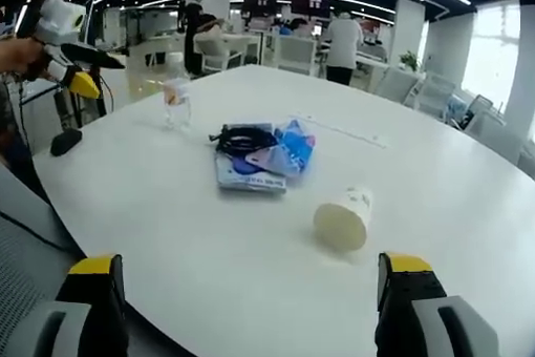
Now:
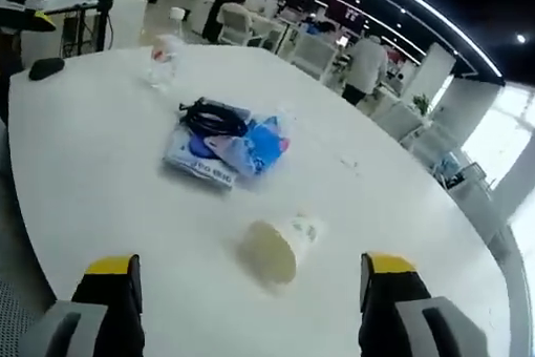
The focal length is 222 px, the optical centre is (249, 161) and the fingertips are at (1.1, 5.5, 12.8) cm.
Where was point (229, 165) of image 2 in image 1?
[274, 172]
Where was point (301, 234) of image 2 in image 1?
[359, 203]
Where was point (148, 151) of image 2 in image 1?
[198, 184]
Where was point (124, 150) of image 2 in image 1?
[178, 190]
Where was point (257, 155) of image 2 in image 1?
[295, 157]
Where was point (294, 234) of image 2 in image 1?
[355, 204]
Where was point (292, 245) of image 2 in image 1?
[358, 212]
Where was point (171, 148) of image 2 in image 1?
[220, 175]
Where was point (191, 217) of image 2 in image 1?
[263, 224]
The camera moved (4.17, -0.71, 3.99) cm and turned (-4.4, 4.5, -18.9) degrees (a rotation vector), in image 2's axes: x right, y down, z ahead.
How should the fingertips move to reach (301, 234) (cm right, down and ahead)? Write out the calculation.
Same point in image 1: (359, 203)
Lens distortion: too large to triangulate
Depth by eye ~ 22.3 cm
Right of the camera ~ 5.5 cm
Down from the camera ~ 7.7 cm
From the fingertips = (right, down, depth) - fingertips = (5.5, 7.7, 22.3) - (1.1, 5.5, 12.8) = (4.4, 2.2, 9.5) cm
Would closing now pinch that exact spot? no
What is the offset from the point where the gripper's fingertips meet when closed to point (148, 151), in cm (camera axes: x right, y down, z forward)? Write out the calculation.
Same point in image 1: (198, 184)
Lens distortion: too large to triangulate
Depth by eye ~ 30.5 cm
Right of the camera ~ -14.9 cm
Down from the camera ~ -1.5 cm
From the fingertips = (right, down, depth) - fingertips = (-14.9, -1.5, 30.5) - (1.1, 5.5, 12.8) = (-16.0, -7.0, 17.7) cm
Would closing now pinch that exact spot? no
